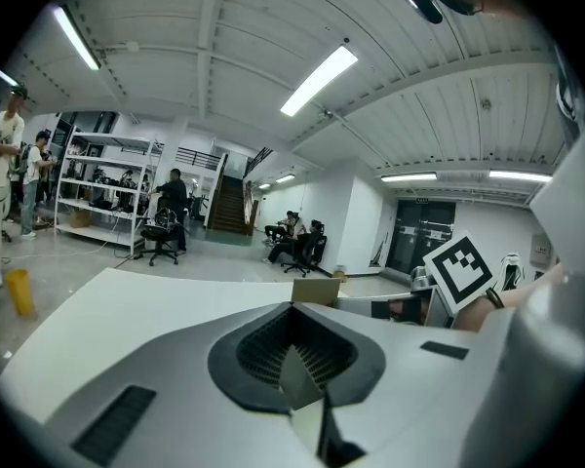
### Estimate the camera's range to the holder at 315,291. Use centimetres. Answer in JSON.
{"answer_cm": 18.6}

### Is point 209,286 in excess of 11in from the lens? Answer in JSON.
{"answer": true}

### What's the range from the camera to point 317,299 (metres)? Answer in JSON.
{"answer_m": 0.189}

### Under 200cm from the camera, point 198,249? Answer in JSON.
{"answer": false}

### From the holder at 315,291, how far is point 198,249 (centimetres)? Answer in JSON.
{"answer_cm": 312.0}

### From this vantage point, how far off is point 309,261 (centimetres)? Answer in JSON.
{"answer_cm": 287.4}

